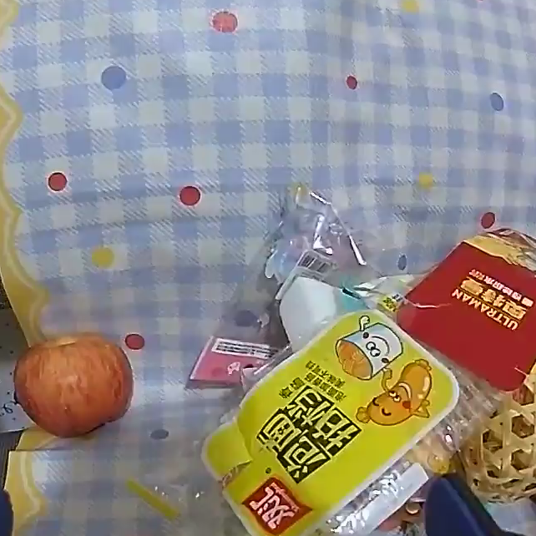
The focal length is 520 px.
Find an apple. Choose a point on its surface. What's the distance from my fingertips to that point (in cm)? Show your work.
Where the fingertips would meet: at (215, 477), depth ≈ 13.1 cm
Apple: at (73, 383), depth ≈ 32.2 cm
Forward = object depth − fingertip depth = 32.2 − 13.1 = 19.1 cm
Right of the fingertips ≈ -9.2 cm
Down from the fingertips ≈ -0.9 cm
Total distance = √(forward² + right² + down²) = √(19.1² + (-9.2)² + (-0.9)²) = 21.2 cm
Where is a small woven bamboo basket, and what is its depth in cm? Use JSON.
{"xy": [520, 450], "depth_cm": 22.0}
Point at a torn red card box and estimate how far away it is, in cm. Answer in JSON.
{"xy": [495, 316], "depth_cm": 24.9}
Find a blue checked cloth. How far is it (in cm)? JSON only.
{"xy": [303, 116], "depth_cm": 30.2}
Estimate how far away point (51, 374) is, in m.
0.320
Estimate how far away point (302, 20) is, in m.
0.278
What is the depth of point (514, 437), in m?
0.224
